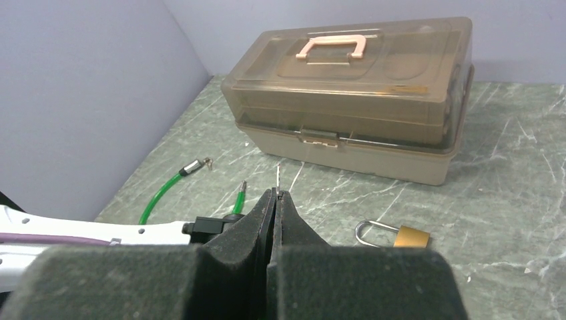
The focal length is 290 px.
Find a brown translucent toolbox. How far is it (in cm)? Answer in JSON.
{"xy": [346, 93], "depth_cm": 43.3}
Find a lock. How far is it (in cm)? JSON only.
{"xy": [411, 238], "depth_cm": 45.8}
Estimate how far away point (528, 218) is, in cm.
43.3
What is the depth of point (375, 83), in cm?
41.8
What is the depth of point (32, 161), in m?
0.667
